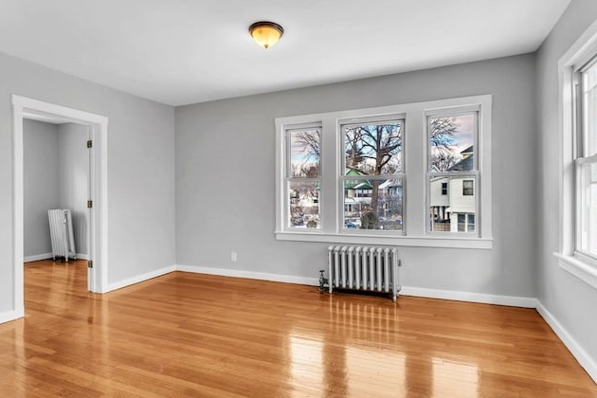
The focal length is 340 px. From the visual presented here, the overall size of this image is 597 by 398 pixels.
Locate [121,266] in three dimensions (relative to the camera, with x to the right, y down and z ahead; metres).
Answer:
(-2.42, 0.93, 4.67)

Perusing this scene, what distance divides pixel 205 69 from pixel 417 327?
355cm

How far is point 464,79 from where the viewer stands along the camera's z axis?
385 centimetres

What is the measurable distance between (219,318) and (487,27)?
370 cm

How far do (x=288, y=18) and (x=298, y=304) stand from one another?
287 centimetres

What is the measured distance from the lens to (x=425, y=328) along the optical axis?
10.2 feet

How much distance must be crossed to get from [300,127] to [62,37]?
2.79 metres

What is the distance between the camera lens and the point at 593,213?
2.59 metres

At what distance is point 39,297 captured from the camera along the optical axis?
4.17 m

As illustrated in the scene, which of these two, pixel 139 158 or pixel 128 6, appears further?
pixel 139 158

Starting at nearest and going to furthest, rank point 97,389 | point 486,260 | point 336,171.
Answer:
point 97,389, point 486,260, point 336,171

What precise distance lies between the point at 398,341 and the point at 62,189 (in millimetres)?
7008

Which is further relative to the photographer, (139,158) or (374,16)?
(139,158)

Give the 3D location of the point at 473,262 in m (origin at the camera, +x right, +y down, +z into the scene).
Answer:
(1.97, 0.72, 3.84)

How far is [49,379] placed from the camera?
2.29m

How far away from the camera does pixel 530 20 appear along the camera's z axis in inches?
114

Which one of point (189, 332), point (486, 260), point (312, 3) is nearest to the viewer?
point (312, 3)

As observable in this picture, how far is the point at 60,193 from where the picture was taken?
271 inches

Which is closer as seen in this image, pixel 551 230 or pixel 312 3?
pixel 312 3

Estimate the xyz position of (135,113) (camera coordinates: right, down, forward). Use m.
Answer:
(-2.33, -1.22, 4.88)

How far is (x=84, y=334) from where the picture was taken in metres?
3.04

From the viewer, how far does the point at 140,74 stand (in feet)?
13.3

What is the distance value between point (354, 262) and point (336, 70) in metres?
2.32
